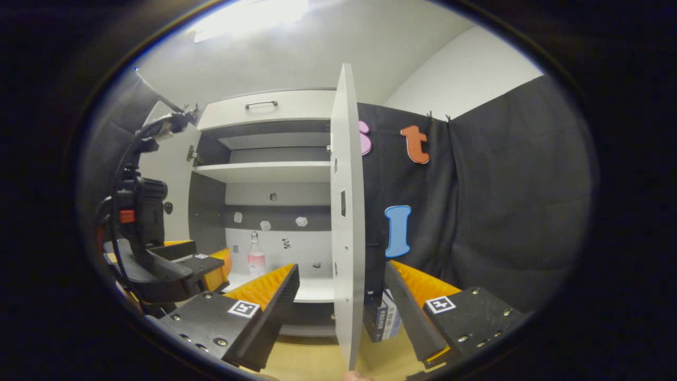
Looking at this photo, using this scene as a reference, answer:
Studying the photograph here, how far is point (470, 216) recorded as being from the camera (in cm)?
65.6

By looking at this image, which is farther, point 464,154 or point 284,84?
point 284,84

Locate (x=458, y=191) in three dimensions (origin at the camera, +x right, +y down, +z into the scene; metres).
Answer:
(0.654, -0.021, 0.756)

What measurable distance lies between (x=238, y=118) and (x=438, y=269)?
1.204 meters

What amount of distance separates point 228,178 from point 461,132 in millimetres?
1258

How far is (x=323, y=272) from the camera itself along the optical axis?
68.4 cm

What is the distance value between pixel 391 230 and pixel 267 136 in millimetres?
729

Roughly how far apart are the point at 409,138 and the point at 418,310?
97.6cm

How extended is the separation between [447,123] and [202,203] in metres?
1.459

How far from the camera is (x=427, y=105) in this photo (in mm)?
1127

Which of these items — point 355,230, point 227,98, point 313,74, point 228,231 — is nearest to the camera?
point 355,230

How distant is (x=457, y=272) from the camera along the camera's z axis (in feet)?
2.155

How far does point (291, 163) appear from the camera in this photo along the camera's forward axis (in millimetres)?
446

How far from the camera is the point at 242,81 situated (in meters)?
1.147

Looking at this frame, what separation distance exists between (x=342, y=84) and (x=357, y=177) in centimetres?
17.5

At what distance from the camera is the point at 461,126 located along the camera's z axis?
29.90 inches

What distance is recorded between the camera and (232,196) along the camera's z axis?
681 mm

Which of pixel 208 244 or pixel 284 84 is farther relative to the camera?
pixel 284 84

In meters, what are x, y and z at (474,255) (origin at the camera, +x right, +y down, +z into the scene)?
(0.668, 0.338, 0.580)

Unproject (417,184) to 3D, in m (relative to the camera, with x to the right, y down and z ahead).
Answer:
(0.410, -0.060, 0.812)

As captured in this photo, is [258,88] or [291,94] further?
[258,88]

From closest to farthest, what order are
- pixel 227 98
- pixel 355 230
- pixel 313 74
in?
pixel 355 230
pixel 227 98
pixel 313 74

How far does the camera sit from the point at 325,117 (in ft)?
1.601
